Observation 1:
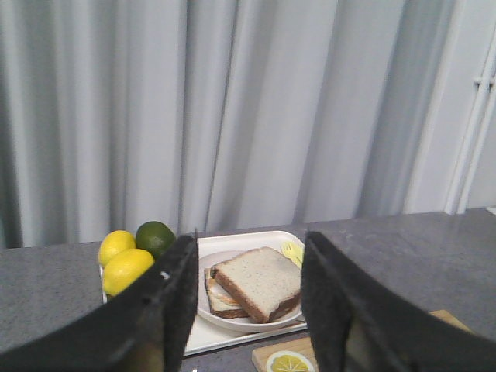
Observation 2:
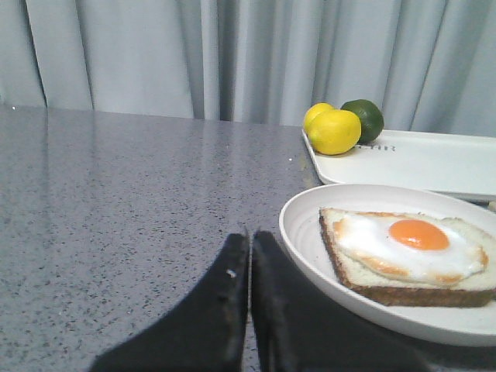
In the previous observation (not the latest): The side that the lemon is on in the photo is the left.
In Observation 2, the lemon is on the right.
